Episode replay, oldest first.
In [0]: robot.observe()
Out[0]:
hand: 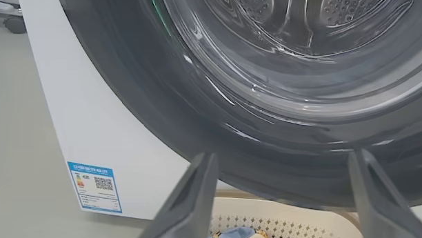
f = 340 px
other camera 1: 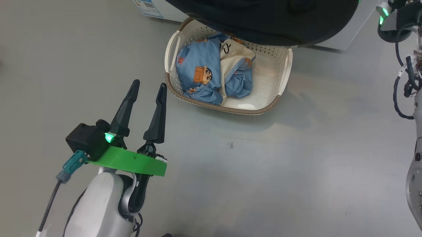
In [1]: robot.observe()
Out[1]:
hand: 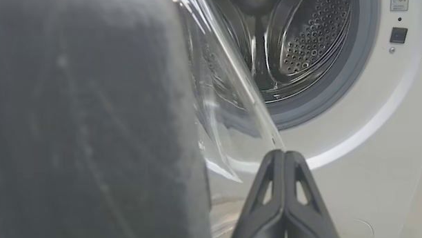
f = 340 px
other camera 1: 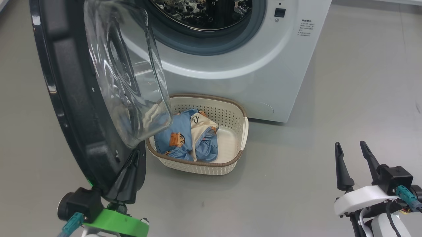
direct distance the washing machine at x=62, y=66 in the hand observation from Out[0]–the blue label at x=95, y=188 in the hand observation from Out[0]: 0.212m
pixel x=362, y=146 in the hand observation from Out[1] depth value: 0.492m
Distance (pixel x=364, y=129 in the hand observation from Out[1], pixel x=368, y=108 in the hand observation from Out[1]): 0.035m
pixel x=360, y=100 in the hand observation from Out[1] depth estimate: 0.480m
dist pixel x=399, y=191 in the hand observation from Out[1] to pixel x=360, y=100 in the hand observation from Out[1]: 0.184m
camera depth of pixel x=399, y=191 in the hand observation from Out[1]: 0.524m
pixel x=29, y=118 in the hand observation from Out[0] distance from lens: 0.835m
